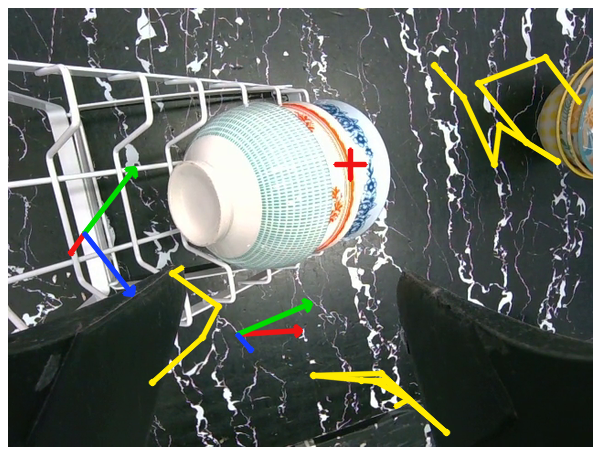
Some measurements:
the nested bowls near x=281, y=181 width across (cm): 10.0
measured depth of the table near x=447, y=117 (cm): 37.9
